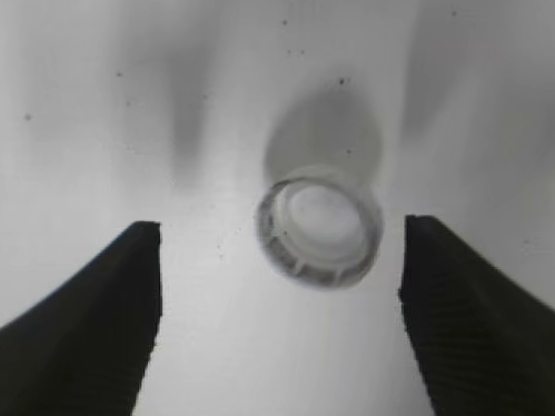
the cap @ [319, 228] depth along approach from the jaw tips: 2.1 centimetres
